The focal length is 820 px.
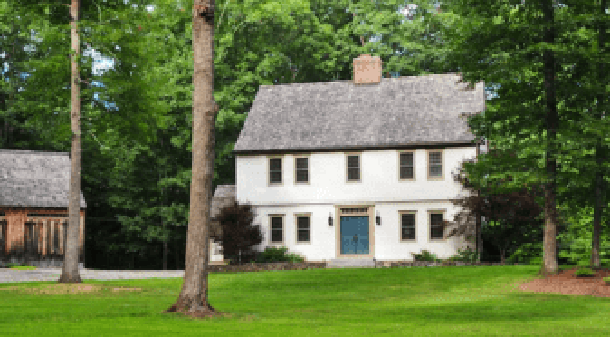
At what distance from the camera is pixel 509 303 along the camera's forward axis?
1833 cm

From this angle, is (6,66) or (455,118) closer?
(455,118)

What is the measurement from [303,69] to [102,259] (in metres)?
16.1

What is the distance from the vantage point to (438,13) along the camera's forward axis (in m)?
47.1

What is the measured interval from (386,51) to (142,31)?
23457mm

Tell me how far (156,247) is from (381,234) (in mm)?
15242

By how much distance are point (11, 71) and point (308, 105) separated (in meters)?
18.8

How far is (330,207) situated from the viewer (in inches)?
1397

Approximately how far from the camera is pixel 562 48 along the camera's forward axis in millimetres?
21361

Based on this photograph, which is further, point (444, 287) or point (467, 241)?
point (467, 241)

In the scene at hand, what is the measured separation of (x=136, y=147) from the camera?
4247 centimetres

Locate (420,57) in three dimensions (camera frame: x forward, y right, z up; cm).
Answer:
(4436, 608, 585)

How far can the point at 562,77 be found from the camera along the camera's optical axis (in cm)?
2316

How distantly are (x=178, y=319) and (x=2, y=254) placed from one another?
2448 cm

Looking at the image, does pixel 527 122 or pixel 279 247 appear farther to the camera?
pixel 279 247

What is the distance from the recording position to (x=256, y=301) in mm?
18568

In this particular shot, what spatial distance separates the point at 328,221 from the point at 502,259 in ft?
24.6

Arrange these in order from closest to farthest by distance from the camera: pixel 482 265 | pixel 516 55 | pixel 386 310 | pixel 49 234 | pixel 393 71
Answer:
pixel 386 310
pixel 516 55
pixel 482 265
pixel 49 234
pixel 393 71

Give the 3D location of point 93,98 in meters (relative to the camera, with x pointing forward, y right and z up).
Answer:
(26.68, -6.94, 2.29)

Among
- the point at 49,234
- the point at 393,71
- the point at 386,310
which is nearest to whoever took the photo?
the point at 386,310

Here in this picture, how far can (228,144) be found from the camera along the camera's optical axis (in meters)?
43.5

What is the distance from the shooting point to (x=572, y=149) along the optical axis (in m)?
22.4

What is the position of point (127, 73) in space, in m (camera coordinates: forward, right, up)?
(23.78, -5.16, 2.76)
